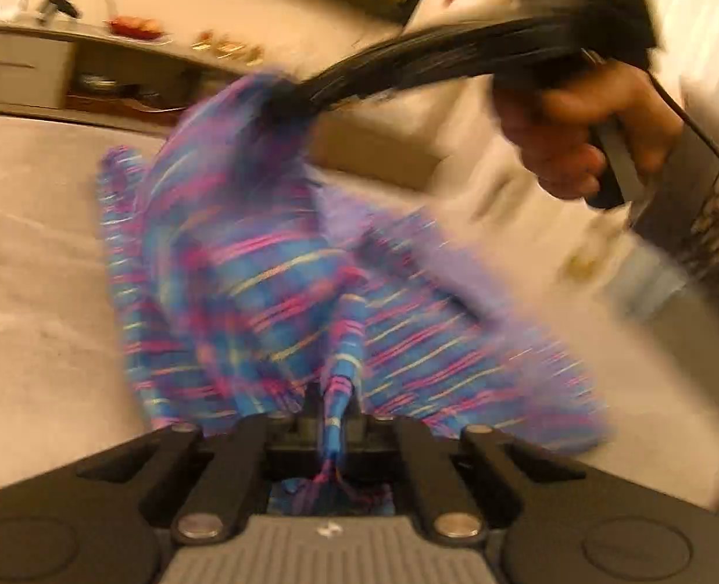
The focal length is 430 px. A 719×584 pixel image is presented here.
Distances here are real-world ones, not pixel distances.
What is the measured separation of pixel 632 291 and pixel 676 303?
25.4cm

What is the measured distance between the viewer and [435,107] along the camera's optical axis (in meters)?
2.08

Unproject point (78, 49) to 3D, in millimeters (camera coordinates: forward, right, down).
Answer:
(1022, -898, -799)

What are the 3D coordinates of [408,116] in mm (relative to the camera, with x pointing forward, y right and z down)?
(2032, 255, -874)

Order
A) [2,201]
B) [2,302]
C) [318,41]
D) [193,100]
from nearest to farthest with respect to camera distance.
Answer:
1. [2,302]
2. [2,201]
3. [193,100]
4. [318,41]

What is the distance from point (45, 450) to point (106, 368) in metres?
0.06

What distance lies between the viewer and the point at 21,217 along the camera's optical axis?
253mm

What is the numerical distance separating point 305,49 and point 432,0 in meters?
0.70

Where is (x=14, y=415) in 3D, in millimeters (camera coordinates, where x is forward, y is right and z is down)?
(148, -159, 58)

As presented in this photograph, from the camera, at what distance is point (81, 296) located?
9.00 inches

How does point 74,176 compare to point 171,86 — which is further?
point 171,86

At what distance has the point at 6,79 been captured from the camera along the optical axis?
0.90m

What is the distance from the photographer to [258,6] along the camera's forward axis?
1.44 metres

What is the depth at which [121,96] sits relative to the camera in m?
1.27

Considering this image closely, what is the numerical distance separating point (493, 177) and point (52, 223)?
198.6 centimetres

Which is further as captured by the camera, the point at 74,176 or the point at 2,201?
the point at 74,176

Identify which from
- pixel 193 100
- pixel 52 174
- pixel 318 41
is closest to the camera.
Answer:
pixel 52 174

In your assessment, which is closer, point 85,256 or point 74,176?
point 85,256

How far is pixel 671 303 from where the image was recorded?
1.50 meters

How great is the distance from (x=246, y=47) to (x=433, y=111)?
1.02m

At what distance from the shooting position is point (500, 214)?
2.10 m

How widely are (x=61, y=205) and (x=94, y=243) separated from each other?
2.54 inches

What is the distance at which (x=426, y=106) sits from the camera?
6.759 ft
